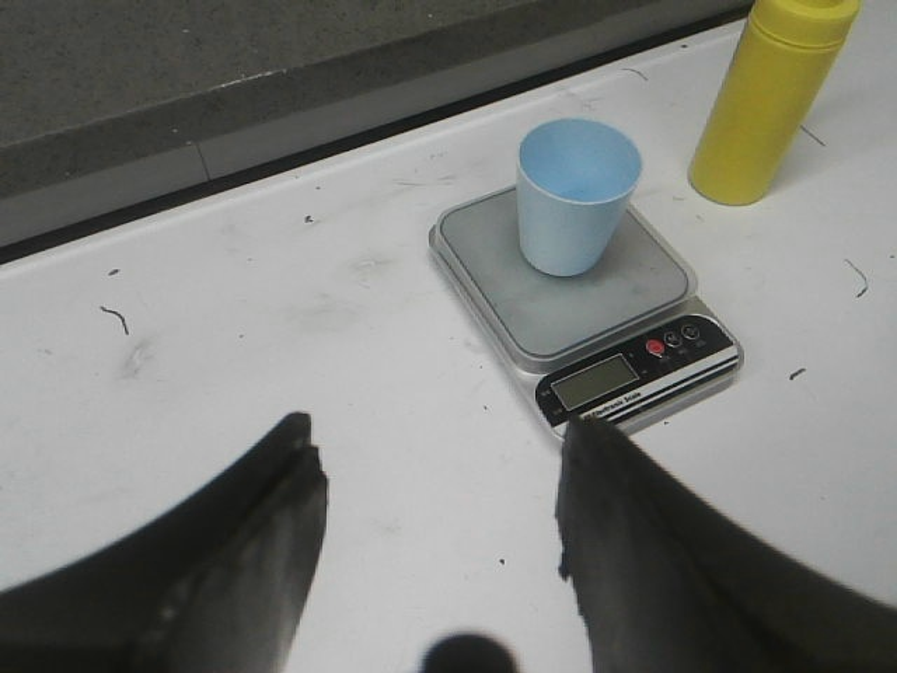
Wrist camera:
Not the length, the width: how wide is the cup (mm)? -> Around 66 millimetres.
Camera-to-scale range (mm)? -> Around 448 millimetres.
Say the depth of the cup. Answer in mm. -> Around 442 millimetres.
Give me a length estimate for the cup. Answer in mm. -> Around 97 millimetres.
